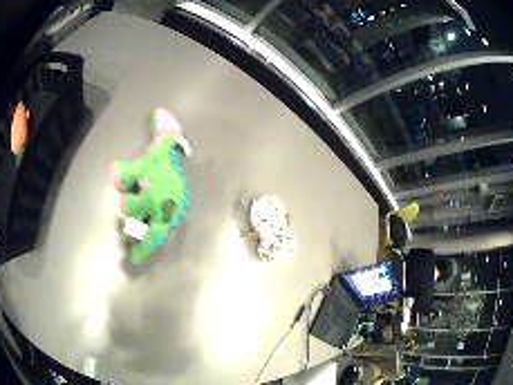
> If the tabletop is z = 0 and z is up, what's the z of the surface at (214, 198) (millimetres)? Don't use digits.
zero millimetres
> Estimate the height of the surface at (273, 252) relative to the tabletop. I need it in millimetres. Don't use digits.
sixty-two millimetres
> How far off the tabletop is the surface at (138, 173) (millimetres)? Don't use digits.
fifty millimetres
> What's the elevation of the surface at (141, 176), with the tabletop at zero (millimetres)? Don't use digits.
fifty-three millimetres
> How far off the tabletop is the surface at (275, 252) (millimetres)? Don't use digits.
seventy millimetres
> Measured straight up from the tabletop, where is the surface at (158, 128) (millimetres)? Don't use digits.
fifty-five millimetres
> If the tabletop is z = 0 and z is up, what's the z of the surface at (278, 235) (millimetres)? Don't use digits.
seventy-three millimetres
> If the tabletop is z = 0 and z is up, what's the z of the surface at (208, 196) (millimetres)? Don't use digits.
zero millimetres
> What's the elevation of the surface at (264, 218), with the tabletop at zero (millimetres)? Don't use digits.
sixty millimetres
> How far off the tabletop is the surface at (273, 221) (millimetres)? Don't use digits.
seventy-five millimetres
